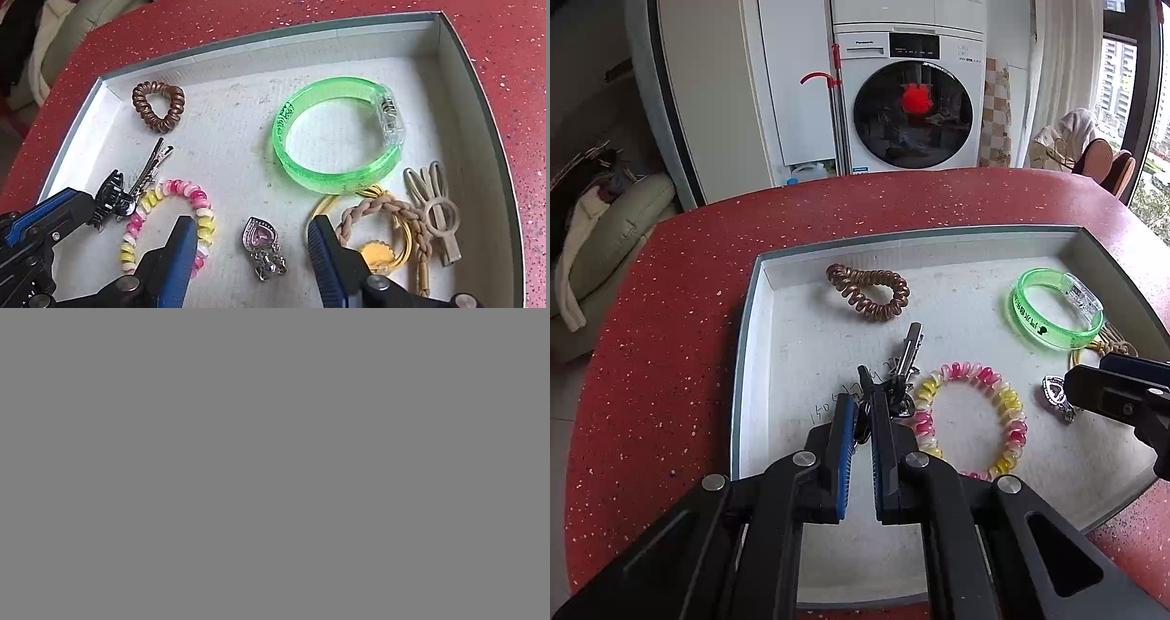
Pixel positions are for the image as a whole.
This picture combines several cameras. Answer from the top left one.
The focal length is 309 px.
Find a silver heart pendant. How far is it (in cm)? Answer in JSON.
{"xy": [261, 248], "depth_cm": 14.8}
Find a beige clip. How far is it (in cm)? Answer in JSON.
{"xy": [434, 205], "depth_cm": 13.0}
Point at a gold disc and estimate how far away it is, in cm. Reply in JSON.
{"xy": [379, 256], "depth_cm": 12.3}
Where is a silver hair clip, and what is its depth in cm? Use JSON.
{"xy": [154, 167], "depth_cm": 21.0}
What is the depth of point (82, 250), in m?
0.197
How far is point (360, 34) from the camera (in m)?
0.184
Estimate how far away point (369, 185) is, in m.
0.142
